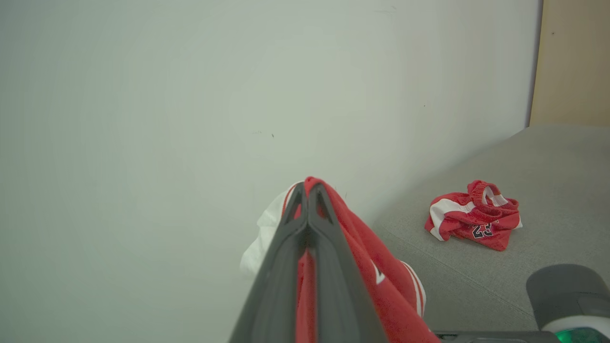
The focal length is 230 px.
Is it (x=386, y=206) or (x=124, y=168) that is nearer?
(x=124, y=168)

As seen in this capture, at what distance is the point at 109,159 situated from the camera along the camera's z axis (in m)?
0.417

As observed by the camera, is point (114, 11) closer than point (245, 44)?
Yes

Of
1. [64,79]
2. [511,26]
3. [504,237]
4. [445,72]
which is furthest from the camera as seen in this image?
[511,26]

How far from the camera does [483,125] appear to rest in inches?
40.61

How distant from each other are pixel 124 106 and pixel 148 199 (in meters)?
0.184

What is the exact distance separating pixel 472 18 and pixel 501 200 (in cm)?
76.1

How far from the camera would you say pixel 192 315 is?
57.2 cm

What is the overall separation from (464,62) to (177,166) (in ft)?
3.402

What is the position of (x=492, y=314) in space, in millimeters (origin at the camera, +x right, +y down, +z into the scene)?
(322, 233, 382)

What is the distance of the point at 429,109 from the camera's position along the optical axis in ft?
2.673

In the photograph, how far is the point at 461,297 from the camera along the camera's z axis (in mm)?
424

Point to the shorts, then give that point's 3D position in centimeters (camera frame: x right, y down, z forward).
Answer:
(474, 221), at (33.6, 8.1, 45.3)

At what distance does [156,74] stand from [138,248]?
0.357 metres

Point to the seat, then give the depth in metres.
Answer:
(548, 172), 0.617 metres

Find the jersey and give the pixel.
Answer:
(381, 286)

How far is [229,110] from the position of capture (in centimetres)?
49.9

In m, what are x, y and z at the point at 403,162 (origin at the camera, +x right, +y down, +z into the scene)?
(0.344, -0.065, 0.819)

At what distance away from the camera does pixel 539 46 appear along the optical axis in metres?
1.046

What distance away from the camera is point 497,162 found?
73.9 centimetres
